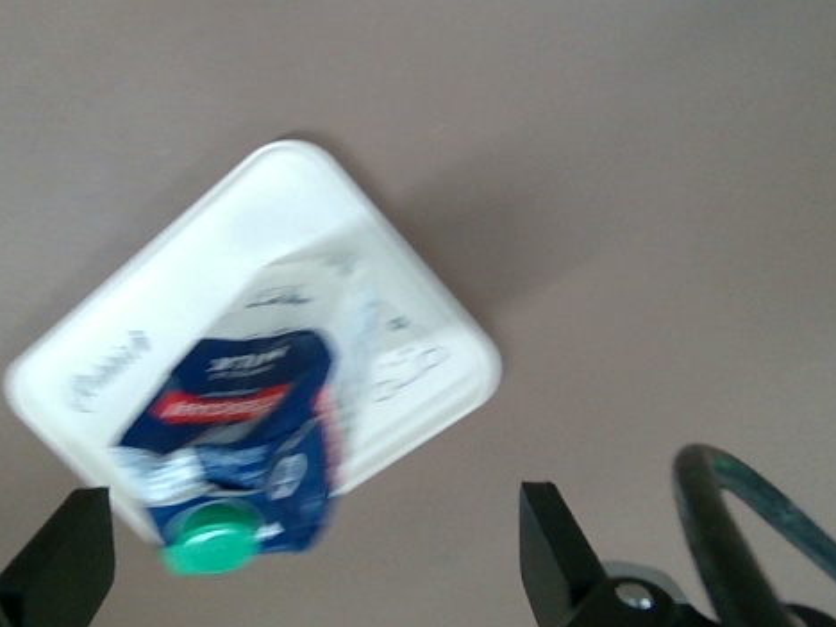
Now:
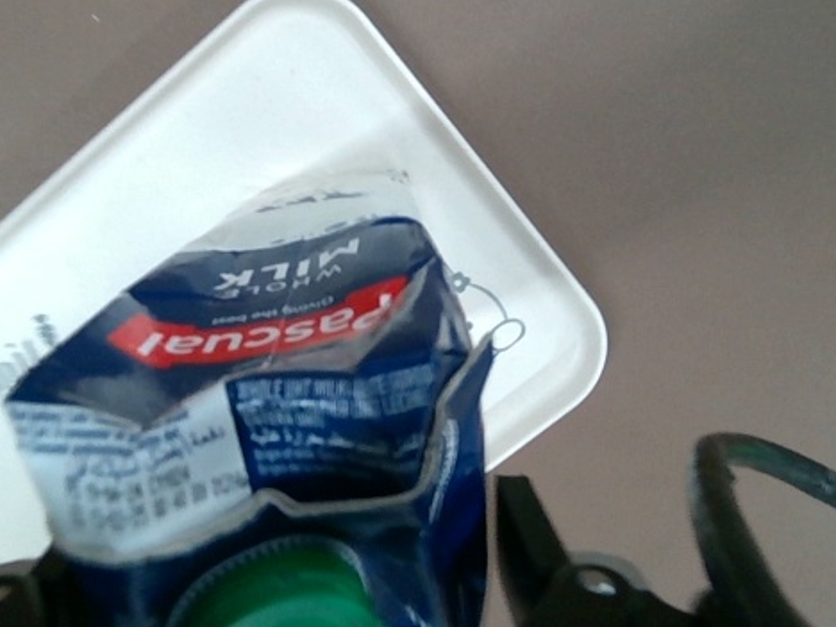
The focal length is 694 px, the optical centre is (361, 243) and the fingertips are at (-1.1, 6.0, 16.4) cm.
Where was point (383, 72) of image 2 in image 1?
[345, 192]
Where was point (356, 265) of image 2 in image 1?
[279, 366]
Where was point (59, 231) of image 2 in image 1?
[145, 283]
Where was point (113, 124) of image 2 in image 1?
[176, 221]
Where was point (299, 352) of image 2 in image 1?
[235, 423]
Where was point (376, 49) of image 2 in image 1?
[340, 179]
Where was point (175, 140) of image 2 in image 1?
[214, 232]
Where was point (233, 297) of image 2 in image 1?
[221, 377]
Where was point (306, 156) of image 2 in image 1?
[295, 242]
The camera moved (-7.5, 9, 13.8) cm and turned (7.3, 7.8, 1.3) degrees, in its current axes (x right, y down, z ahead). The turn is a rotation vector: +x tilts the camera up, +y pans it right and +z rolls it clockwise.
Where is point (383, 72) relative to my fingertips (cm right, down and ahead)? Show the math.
Same point in image 1: (345, 192)
Lens distortion: small
Corrected for the turn = (345, 192) rotated by (-7.3, -7.8, -1.3) degrees = (249, 282)
Parallax in y = 282 - 72 = 210 px
Pixels from centre = 282 - 243 = 39 px
Depth = (focal length · move down - pixels from centre · move ahead) / parallax = (694 · 9 - 39 · 13.8) / 210 = (6246 - 538.2) / 210 = 5707.8 / 210 = 27.2 cm
Right of the camera = (x - centre x) · depth / focal length = (383 - 361) · 27.2 / 694 = 0.9 cm
Down from the camera = (y - centre y) · depth / focal length = (72 - 243) · 27.2 / 694 = -6.7 cm
From the fingertips = (right, down, depth) - fingertips = (0.9, -6.7, 27.2) - (-1.1, 6.0, 16.4) = (2.0, -12.7, 10.8) cm
Between the fingers? no
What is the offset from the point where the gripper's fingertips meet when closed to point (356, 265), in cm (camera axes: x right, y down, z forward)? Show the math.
Same point in image 1: (279, 366)
Lens distortion: small
Corrected for the turn = (279, 366) rotated by (-7.3, -7.8, -1.3) degrees = (181, 468)
Parallax in y = 468 - 265 = 203 px
Pixels from centre = 468 - 243 = 225 px
Depth = (focal length · move down - pixels from centre · move ahead) / parallax = (694 · 9 - 225 · 13.8) / 203 = (6246 - 3105) / 203 = 3141 / 203 = 15.5 cm
Right of the camera = (x - centre x) · depth / focal length = (356 - 361) · 15.5 / 694 = -0.1 cm
Down from the camera = (y - centre y) · depth / focal length = (265 - 243) · 15.5 / 694 = 0.5 cm
From the fingertips = (right, down, depth) - fingertips = (-0.1, 0.5, 15.5) - (-1.1, 6.0, 16.4) = (1.0, -5.5, -0.9) cm
Between the fingers? no
